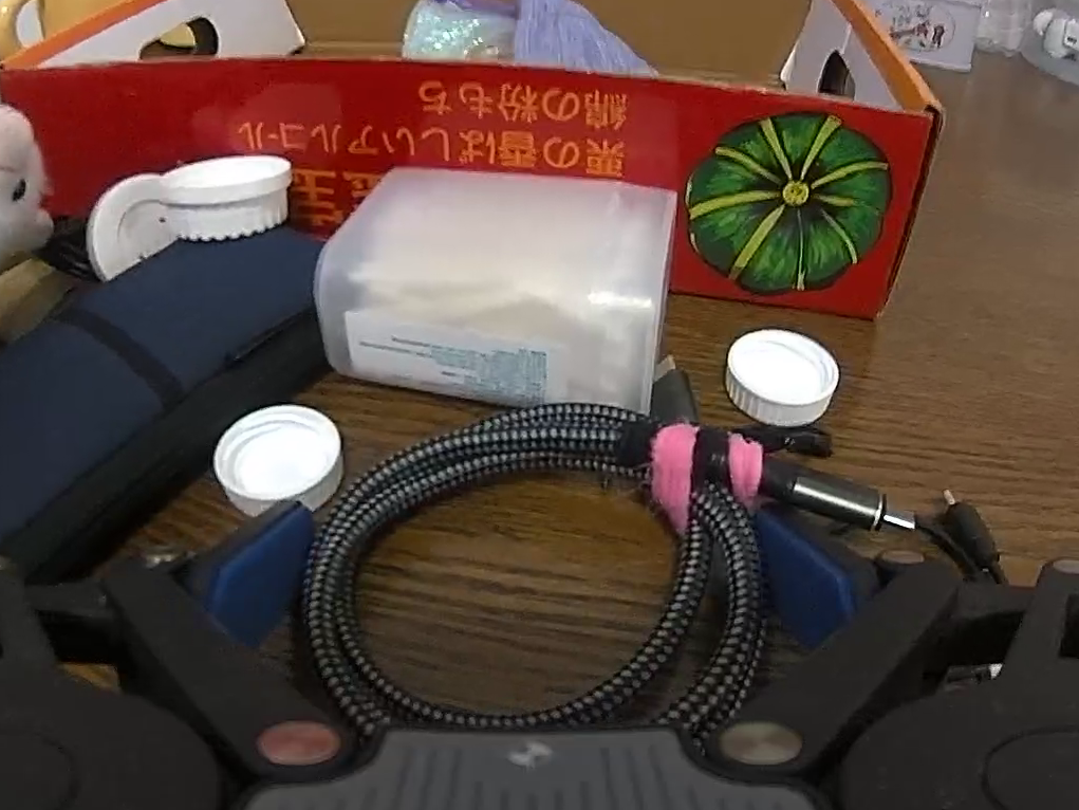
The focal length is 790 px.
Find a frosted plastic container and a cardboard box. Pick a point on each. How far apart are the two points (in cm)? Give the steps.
Frosted plastic container: at (464, 286), depth ≈ 17.8 cm
Cardboard box: at (793, 128), depth ≈ 19.7 cm
Difference in the image plane ≈ 9.5 cm
Depth difference = 19.7 - 17.8 = 1.9 cm
Distance = √(difference in the image plane² + depth difference²) = √(9.5² + 1.9²) = 9.7 cm
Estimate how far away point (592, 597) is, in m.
0.152
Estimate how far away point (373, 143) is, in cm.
22.5
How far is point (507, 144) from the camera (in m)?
0.218
